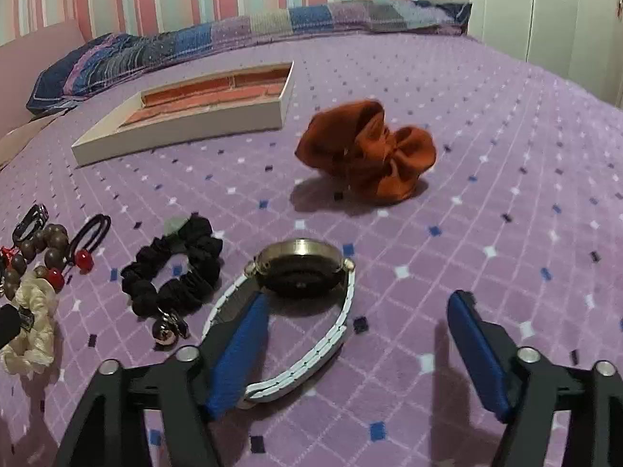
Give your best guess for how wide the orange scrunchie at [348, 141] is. around 4.7 centimetres
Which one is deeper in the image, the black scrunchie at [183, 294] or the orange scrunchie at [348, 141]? the orange scrunchie
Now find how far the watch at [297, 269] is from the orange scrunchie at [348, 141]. around 8.2 centimetres
